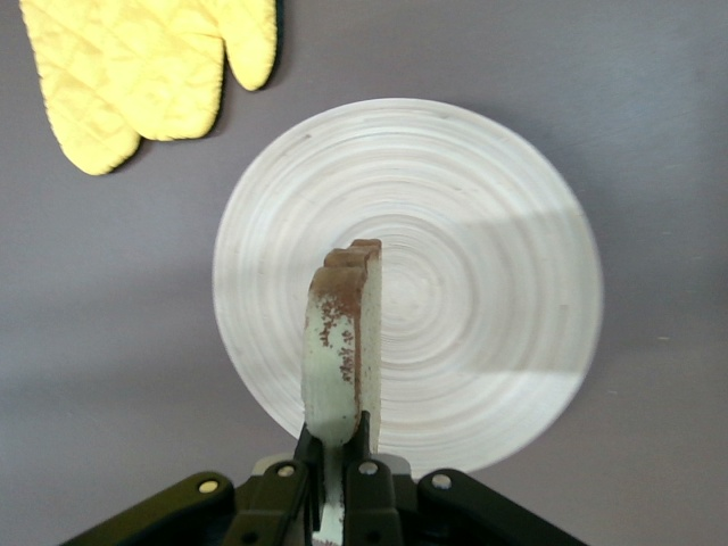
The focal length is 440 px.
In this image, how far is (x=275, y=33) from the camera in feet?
1.145

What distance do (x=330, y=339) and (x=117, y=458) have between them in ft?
1.666

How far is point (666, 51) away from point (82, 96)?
47.6 cm

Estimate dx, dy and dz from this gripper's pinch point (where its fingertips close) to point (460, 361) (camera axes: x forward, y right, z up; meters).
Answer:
(0.199, 0.088, -0.011)

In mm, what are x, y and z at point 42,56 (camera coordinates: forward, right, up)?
(403, -299, 202)

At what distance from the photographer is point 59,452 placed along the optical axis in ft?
1.738

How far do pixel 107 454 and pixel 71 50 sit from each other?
43.1 centimetres

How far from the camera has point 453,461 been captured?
1.189ft

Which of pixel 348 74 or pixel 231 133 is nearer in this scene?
pixel 348 74

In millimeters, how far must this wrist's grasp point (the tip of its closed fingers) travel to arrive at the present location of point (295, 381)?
237

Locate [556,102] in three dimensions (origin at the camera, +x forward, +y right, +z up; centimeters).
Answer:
(32.1, 14.0, 12.6)

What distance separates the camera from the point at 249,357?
0.386m

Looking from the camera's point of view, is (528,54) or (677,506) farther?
(677,506)

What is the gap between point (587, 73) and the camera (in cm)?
31.2

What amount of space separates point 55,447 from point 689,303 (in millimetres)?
680

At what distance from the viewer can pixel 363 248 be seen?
182mm

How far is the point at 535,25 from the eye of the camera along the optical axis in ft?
1.031

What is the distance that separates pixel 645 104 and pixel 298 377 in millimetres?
343

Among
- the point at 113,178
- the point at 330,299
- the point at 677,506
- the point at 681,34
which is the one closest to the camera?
the point at 330,299

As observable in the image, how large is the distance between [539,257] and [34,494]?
0.664 m

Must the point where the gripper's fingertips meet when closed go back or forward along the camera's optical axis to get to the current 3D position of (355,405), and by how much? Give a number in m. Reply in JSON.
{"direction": "back", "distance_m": 0.030}

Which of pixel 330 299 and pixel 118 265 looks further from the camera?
pixel 118 265

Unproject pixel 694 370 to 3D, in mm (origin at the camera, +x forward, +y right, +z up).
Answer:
(332, 250, -73)

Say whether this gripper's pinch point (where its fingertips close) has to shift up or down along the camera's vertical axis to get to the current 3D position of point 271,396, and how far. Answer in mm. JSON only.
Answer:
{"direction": "down", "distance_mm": 48}

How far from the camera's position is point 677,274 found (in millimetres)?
322

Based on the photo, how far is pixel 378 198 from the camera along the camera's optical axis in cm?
35.1

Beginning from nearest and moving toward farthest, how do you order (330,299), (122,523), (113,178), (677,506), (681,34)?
(122,523) < (330,299) < (681,34) < (677,506) < (113,178)
